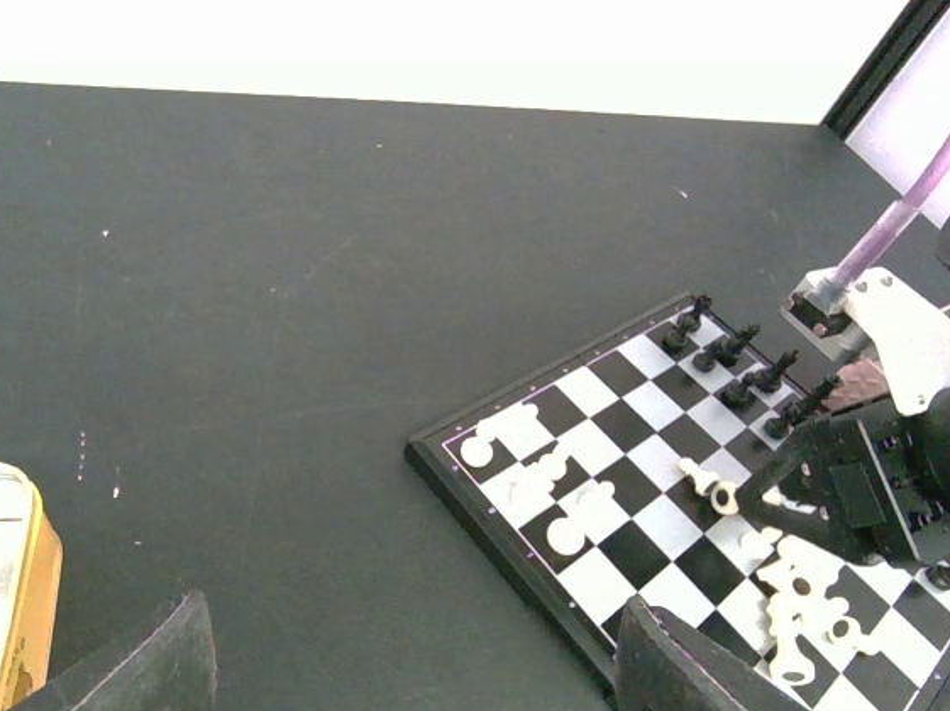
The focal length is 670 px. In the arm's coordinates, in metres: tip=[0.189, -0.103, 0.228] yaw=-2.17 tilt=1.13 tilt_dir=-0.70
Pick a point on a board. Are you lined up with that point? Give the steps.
Board: pixel (627, 407)
Going straight down, the gripper lands: below the picture
Gap right in the picture ≈ 0.180 m
Gap up in the picture ≈ 0.238 m
Picture right, in the arm's axes = (cos(yaw), sin(yaw)) = (cos(-2.17), sin(-2.17)) = (-0.564, -0.826)
Picture up, in the arm's axes = (-sin(yaw), cos(yaw)) = (0.826, -0.564)
Move = gap right × picture right + gap up × picture up = 0.180 × (-0.564, -0.826) + 0.238 × (0.826, -0.564) = (0.095, -0.283) m
Target = tip + move = (0.189, -0.103) + (0.095, -0.283) = (0.284, -0.386) m
Distance to move = √(0.095² + (-0.283)²) = 0.299 m
Lined up (within 0.02 m)? 0.299 ≥ 0.02, so no
